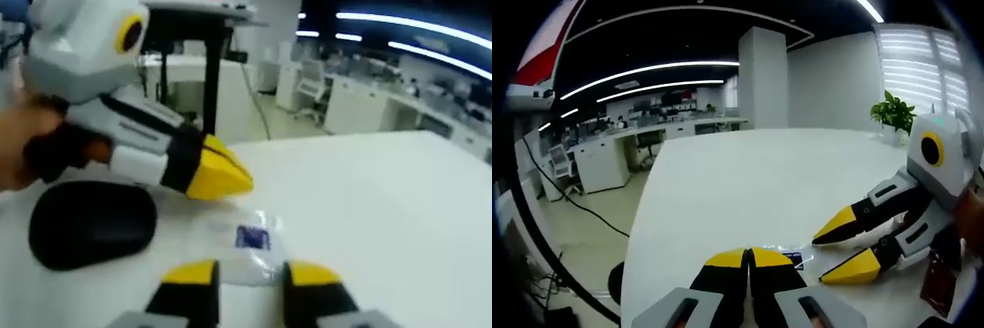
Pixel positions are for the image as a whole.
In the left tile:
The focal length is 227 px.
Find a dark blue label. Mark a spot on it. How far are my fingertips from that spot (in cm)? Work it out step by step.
Where the fingertips would meet: at (271, 256), depth: about 12.8 cm
Dark blue label: at (252, 239), depth: about 15.6 cm
Forward = object depth - fingertip depth = 15.6 - 12.8 = 2.8 cm
Right of the fingertips: about -1.1 cm
Down from the fingertips: about -0.2 cm
Total distance = sqrt(forward^2 + right^2 + down^2) = sqrt(2.8^2 + (-1.1)^2 + (-0.2)^2) = 3.0 cm
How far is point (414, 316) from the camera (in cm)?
9.4
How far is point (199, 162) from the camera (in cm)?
14.1
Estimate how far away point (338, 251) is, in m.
0.15
